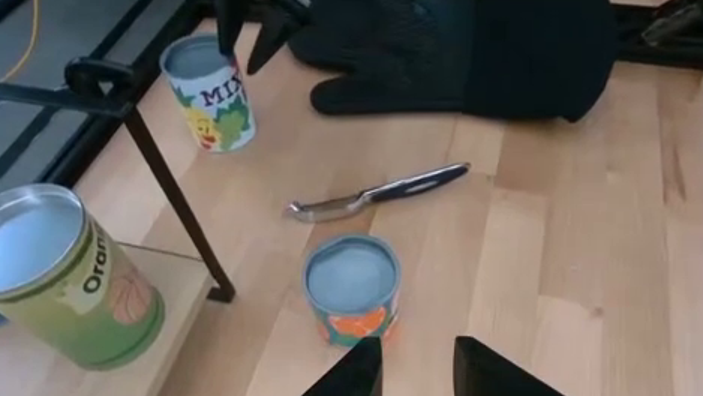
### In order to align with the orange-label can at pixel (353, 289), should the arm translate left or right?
left

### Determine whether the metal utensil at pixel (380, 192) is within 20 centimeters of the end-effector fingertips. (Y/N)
N

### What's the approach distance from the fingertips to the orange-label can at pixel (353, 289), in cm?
about 19.9 centimeters

